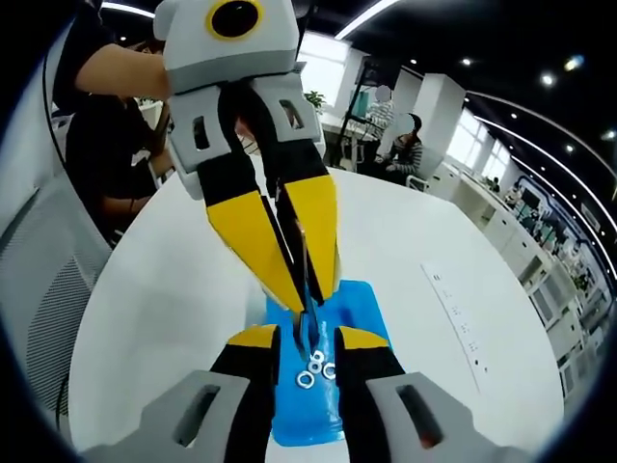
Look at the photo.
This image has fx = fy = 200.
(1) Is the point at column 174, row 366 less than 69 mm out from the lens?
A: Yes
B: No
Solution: B: No
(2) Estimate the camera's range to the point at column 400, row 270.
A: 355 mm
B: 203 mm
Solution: A: 355 mm
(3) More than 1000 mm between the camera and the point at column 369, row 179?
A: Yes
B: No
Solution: B: No
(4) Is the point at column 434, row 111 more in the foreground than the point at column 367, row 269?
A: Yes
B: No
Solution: B: No
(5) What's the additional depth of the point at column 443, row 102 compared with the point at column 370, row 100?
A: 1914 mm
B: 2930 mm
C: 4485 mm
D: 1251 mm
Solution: D: 1251 mm
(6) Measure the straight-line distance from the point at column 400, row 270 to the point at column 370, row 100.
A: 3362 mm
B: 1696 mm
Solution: B: 1696 mm
